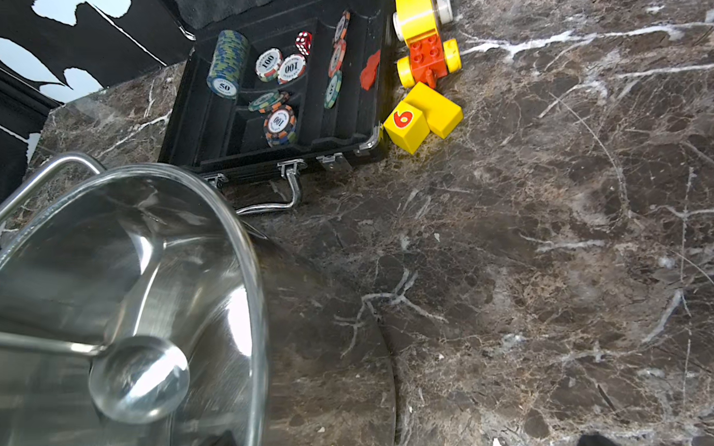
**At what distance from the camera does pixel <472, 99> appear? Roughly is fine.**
About 33 cm

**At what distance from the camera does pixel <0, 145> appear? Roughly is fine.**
About 69 cm

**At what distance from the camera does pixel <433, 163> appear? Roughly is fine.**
About 33 cm

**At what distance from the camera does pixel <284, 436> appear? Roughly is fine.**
About 13 cm

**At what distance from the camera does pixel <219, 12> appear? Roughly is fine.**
About 49 cm

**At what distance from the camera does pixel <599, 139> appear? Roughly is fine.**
About 27 cm

